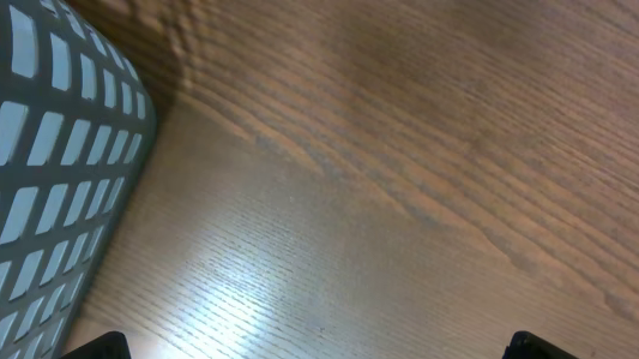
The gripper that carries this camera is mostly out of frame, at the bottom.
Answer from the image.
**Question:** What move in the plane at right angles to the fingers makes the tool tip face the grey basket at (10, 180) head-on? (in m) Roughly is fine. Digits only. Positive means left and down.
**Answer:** [0.12, -0.02]

